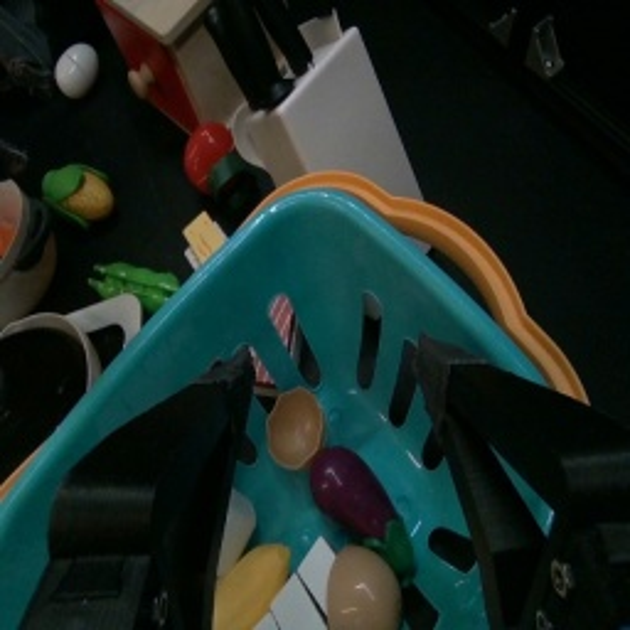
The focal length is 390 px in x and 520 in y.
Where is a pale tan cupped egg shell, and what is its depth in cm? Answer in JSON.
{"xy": [296, 426], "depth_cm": 27.3}
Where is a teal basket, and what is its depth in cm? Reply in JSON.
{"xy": [417, 271], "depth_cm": 18.7}
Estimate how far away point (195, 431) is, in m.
0.089
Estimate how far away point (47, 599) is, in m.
0.066
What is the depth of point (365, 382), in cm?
28.4
